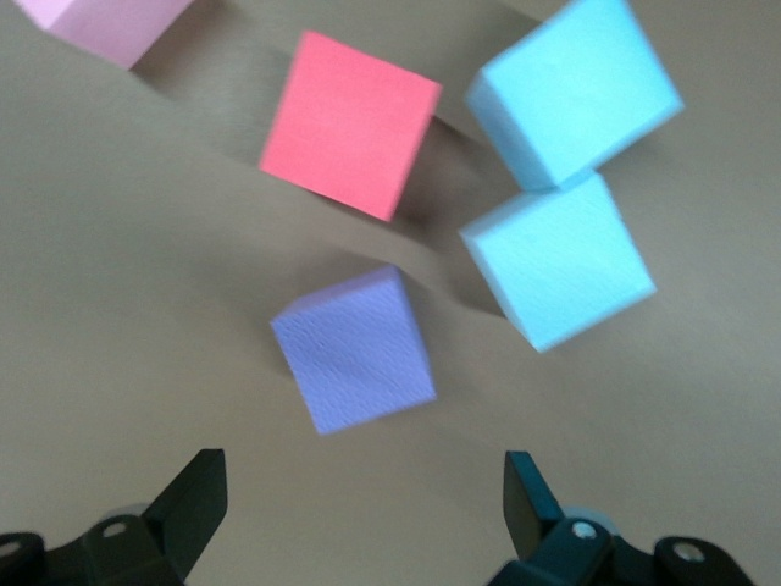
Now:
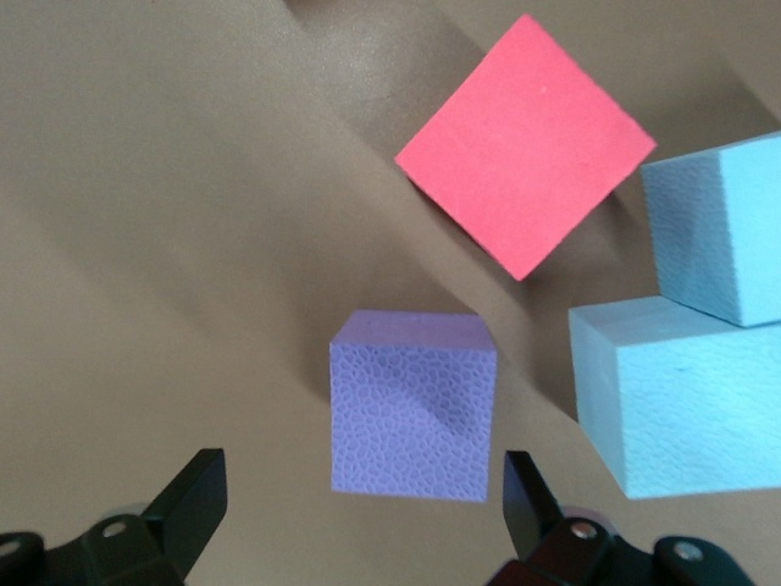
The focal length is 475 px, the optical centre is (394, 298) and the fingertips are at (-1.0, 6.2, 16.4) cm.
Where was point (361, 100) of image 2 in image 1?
[236, 136]
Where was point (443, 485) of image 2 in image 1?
[398, 396]
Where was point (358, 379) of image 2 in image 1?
[301, 340]
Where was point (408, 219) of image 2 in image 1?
[308, 211]
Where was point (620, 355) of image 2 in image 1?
[485, 247]
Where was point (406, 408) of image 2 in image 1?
[346, 349]
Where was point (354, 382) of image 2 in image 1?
[299, 344]
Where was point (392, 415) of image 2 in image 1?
[338, 359]
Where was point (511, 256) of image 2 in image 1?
[372, 205]
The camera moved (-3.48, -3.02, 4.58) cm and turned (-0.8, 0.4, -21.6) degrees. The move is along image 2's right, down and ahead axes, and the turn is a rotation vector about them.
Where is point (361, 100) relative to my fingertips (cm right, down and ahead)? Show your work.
Same point in image 1: (236, 136)
Lens distortion: small
Corrected for the turn = (236, 136) rotated by (0.8, -0.4, 21.6) degrees = (304, 81)
Shift in x = 304 - 361 = -57 px
Pixels from centre = 304 - 394 = -90 px
Depth = (focal length * move right - pixels from centre * move ahead) / shift = (475 * (-3.48) - (-90) * 4.58) / (-57) = (-1653 - (-412.2)) / (-57) = -1240.8 / (-57) = 21.8 cm
Right of the camera = (x - centre x) * depth / focal length = (361 - 394) * 21.8 / 475 = -1.5 cm
Down from the camera = (y - centre y) * depth / focal length = (100 - 298) * 21.8 / 475 = -9.1 cm
Offset = (right, down, depth) - fingertips = (-1.5, -9.1, 21.8) - (-1.0, 6.2, 16.4) = (-0.5, -15.3, 5.4) cm
Between the fingers? no
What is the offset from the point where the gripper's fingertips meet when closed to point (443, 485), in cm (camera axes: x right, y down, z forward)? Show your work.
Same point in image 1: (398, 396)
Lens distortion: small
Corrected for the turn = (398, 396) rotated by (0.8, -0.4, 21.6) degrees = (360, 383)
Shift in y = 383 - 485 = -102 px
Pixels from centre = 383 - 298 = 85 px
Depth = (focal length * move down - pixels from centre * move ahead) / shift = (475 * (-3.02) - 85 * 4.58) / (-102) = (-1434.5 - 389.3) / (-102) = -1823.8 / (-102) = 17.9 cm
Right of the camera = (x - centre x) * depth / focal length = (443 - 394) * 17.9 / 475 = 1.8 cm
Down from the camera = (y - centre y) * depth / focal length = (485 - 298) * 17.9 / 475 = 7.0 cm
Offset = (right, down, depth) - fingertips = (1.8, 7.0, 17.9) - (-1.0, 6.2, 16.4) = (2.8, 0.8, 1.5) cm
Between the fingers? maybe
